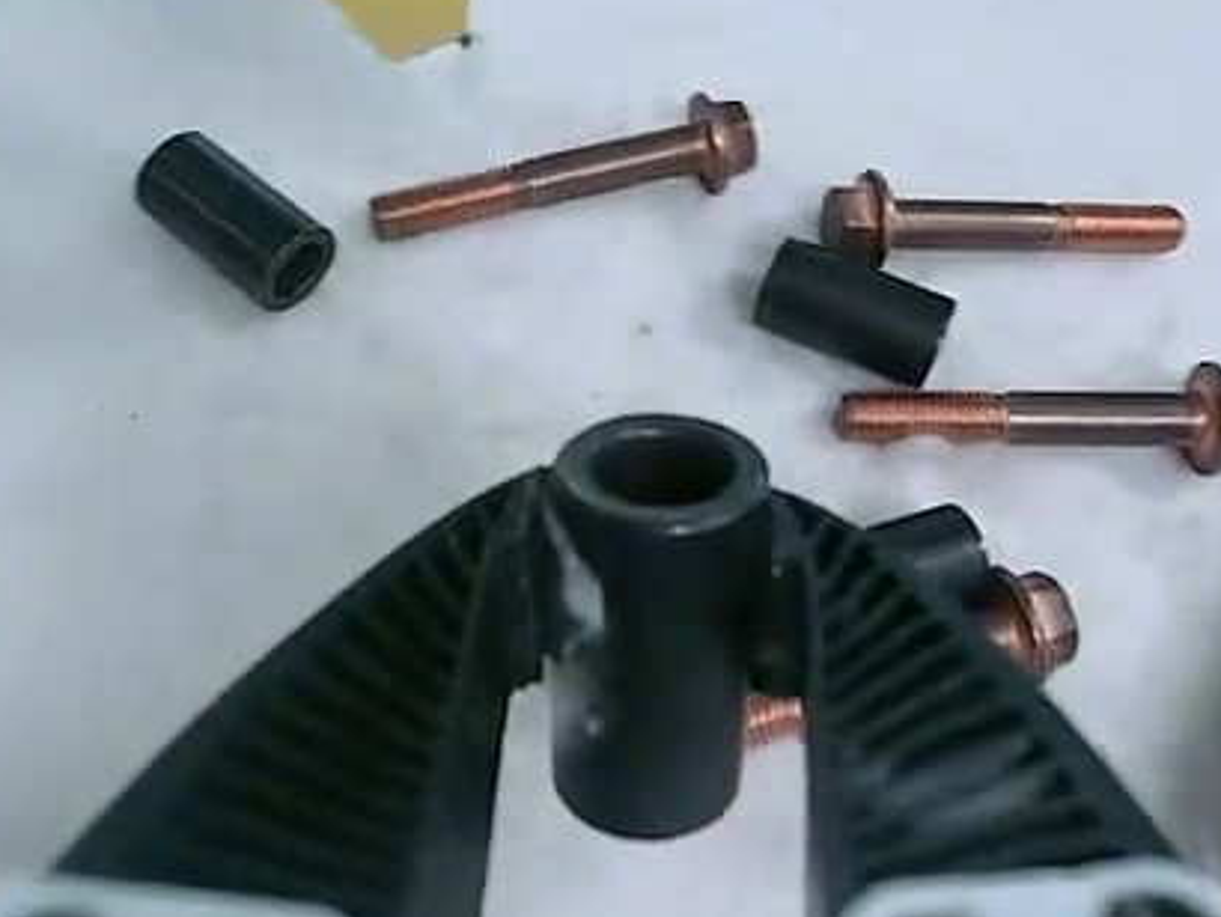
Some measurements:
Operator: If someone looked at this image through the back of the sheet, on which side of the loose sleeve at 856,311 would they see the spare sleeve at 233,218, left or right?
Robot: Right.
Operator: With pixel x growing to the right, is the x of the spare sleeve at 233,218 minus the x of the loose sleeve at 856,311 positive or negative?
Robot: Negative.
